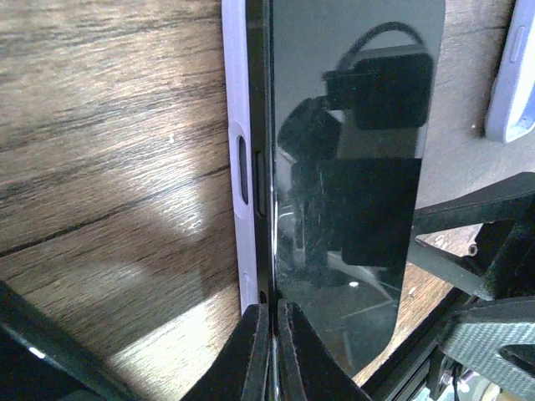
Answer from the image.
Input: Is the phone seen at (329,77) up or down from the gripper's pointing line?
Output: up
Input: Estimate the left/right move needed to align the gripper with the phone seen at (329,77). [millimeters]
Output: 15 to the right
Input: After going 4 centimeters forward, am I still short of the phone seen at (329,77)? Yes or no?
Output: No
